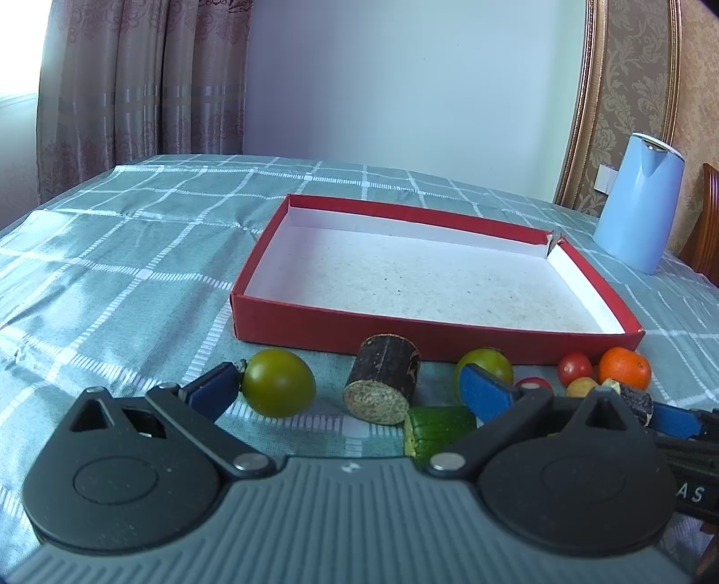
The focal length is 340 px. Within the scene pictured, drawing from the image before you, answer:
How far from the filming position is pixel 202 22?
823mm

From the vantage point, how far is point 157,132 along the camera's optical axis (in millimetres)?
837

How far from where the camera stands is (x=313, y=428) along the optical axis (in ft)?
0.50

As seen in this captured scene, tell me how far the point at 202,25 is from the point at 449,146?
994 millimetres

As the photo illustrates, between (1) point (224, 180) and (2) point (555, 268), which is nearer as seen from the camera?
(2) point (555, 268)

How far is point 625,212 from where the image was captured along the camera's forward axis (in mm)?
420

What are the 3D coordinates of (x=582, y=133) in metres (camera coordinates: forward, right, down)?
(0.785, 0.727, -0.474)

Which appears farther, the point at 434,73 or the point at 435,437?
the point at 434,73

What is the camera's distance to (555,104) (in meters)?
0.85

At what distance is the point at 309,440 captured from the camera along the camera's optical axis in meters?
0.14

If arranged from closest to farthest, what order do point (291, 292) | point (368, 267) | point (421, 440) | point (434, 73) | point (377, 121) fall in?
point (421, 440)
point (291, 292)
point (368, 267)
point (434, 73)
point (377, 121)

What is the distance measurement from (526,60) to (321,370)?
117.6 cm

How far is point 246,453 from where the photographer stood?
0.208 ft

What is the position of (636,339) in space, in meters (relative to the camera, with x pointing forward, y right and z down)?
(0.198, 0.235, 0.045)

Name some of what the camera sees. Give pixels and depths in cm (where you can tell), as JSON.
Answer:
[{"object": "green tomato", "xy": [279, 389], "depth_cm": 13.7}, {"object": "wooden chair", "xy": [710, 225]}, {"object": "cucumber chunk", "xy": [438, 431], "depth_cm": 12.8}]

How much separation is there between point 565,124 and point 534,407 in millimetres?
1189

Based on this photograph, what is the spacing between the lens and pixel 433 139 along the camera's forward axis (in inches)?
41.98

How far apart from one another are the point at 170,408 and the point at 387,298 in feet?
0.63
